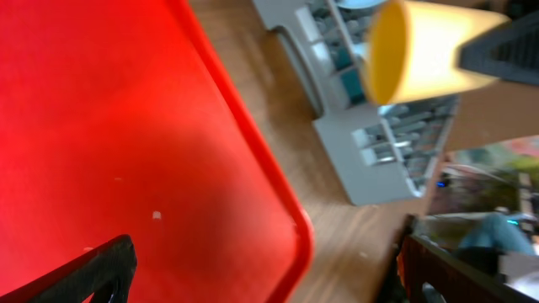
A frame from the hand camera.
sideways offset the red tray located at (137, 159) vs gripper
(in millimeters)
left by 119 millimeters
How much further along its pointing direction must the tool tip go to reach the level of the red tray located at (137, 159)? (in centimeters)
about 15 centimeters
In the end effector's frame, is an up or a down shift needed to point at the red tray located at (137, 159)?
down
